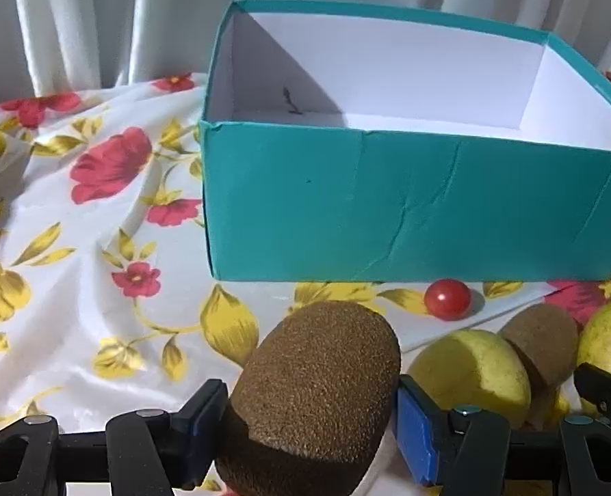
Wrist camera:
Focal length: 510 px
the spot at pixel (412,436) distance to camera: 11.2 centimetres.
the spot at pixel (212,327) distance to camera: 28.1 centimetres.
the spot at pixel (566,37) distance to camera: 60.6 centimetres.
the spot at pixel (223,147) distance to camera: 23.9 centimetres.
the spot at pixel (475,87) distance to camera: 43.6 centimetres.
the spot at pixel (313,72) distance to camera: 42.5 centimetres.
